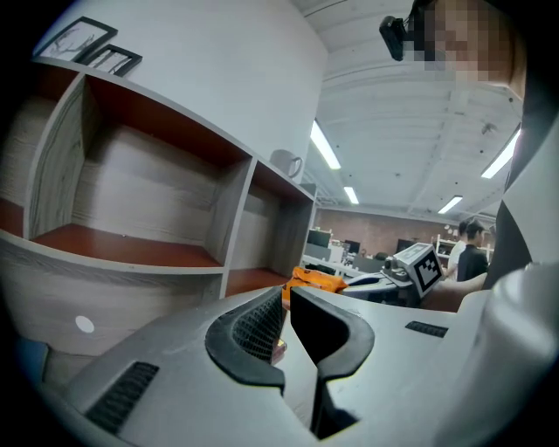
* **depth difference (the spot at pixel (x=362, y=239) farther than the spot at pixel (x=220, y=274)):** 147.0 inches
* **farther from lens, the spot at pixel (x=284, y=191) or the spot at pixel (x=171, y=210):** The spot at pixel (x=284, y=191)
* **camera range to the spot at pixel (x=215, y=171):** 11.6 inches
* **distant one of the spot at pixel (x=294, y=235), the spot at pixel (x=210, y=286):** The spot at pixel (x=294, y=235)
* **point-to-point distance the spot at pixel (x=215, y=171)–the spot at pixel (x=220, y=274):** 9.4 inches
